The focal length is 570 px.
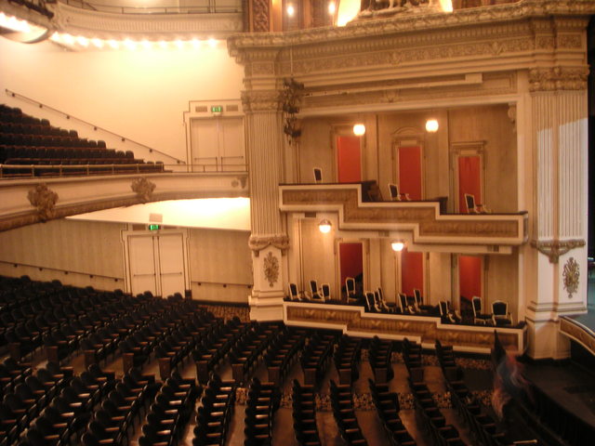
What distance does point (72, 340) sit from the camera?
34.7ft

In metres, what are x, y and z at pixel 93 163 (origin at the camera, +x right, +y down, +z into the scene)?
(-4.22, -1.24, 11.83)

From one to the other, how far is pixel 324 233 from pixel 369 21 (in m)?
4.96

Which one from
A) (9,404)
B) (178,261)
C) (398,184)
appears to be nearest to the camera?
(9,404)

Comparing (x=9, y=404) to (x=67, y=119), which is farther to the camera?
(x=67, y=119)

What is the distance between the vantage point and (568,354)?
35.7 feet

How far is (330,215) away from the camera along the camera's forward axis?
1242 centimetres

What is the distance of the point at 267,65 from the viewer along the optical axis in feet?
41.7

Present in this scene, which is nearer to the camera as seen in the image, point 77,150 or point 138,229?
point 77,150

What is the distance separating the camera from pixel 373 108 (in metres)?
12.5

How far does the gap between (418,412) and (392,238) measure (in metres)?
4.18

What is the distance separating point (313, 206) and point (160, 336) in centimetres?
416

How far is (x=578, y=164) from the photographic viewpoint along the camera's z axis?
10.8 m

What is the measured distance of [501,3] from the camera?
38.9ft

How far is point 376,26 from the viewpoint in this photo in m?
11.6

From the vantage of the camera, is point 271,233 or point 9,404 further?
point 271,233

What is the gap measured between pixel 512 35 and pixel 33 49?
1193cm

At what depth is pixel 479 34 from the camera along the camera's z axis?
11180 millimetres

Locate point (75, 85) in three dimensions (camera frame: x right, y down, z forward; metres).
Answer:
(-5.93, -3.69, 15.30)

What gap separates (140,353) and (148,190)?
3819 millimetres

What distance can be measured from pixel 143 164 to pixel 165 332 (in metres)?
3.94

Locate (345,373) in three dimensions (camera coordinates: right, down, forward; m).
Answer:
(0.81, 2.55, 9.66)

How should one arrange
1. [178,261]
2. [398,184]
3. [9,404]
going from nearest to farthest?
1. [9,404]
2. [398,184]
3. [178,261]
